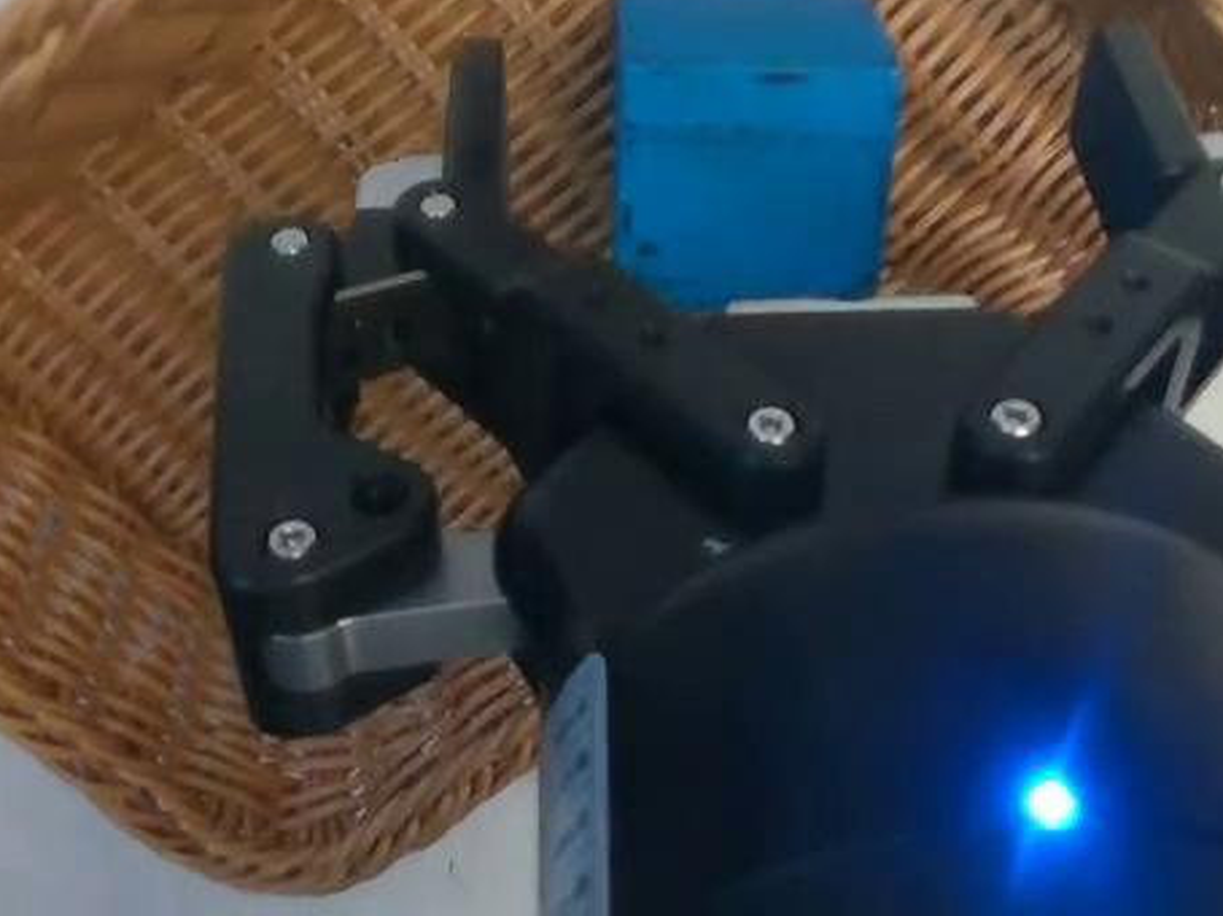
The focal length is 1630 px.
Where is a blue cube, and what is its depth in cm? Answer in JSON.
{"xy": [758, 92], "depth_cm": 28.1}
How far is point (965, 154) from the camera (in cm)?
35.1
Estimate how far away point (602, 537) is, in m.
0.14
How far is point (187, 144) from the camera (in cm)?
35.3
